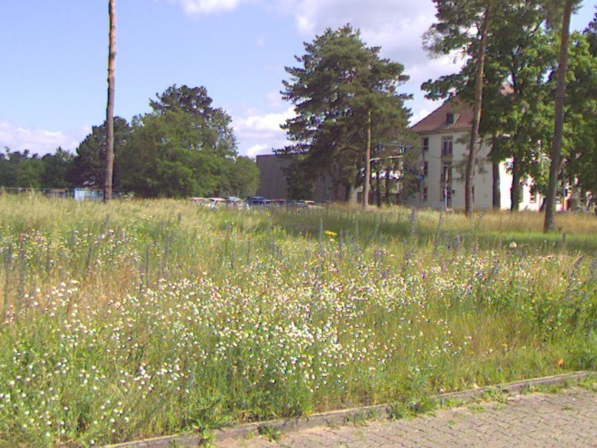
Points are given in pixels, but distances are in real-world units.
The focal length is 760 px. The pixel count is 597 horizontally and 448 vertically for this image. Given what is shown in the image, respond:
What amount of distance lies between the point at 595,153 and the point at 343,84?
24.0 meters

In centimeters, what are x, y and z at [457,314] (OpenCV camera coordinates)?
(135, 75, 685)

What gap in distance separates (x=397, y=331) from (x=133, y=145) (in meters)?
73.3

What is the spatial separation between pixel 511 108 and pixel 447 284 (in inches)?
2085

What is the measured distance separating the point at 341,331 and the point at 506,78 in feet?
225

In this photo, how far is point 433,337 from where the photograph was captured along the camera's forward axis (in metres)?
6.18

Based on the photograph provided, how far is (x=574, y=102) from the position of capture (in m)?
61.0

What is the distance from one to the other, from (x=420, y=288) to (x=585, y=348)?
142 centimetres

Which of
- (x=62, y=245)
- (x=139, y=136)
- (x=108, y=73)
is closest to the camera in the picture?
(x=62, y=245)

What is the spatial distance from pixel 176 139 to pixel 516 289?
70.4 meters

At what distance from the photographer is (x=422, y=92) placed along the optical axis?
205 ft

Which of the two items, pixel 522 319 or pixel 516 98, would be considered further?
pixel 516 98

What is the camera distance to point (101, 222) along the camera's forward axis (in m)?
15.0

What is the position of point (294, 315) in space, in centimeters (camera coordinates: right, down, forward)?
(-4, 59, 517)

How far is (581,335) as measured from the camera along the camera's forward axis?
7028 mm

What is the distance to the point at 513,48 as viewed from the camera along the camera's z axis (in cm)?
5870

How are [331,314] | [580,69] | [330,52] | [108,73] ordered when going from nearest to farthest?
[331,314] → [108,73] → [330,52] → [580,69]

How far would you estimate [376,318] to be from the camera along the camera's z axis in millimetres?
6207

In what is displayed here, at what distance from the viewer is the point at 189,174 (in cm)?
7382

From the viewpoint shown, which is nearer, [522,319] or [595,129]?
[522,319]

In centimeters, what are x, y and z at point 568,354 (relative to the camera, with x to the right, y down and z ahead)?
(225, 105, 683)

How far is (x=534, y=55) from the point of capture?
5905cm

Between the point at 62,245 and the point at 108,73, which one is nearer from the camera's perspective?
the point at 62,245
